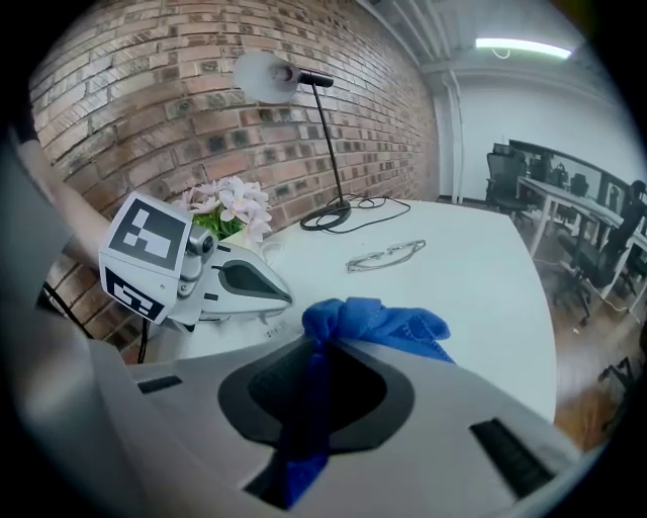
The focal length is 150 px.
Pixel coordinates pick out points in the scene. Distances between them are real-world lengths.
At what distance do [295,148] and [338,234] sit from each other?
1.093ft

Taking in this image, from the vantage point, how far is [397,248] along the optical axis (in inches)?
10.06

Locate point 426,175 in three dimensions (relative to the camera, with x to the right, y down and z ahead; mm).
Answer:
(1357, -1065, 1616)

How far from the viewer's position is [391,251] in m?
0.251

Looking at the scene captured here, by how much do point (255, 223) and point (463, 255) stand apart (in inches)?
14.58

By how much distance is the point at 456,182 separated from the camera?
216.6 centimetres

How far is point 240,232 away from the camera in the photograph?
0.945 feet

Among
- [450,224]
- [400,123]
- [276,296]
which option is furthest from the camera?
[400,123]

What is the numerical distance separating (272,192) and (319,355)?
0.446 meters

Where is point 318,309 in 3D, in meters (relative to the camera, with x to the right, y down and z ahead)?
(-0.002, 0.040, 0.113)

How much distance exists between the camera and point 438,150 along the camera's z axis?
2063 millimetres

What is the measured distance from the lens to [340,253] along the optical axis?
0.935 feet

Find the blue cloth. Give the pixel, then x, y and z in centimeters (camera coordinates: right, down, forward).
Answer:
(376, 325), at (4.0, 5.0, 10.4)

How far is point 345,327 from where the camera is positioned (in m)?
0.103

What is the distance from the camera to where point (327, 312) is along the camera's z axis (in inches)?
4.27

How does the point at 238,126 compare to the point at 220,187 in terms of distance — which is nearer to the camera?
the point at 220,187

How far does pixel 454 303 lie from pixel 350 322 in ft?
0.456

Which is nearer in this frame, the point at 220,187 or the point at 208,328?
the point at 208,328
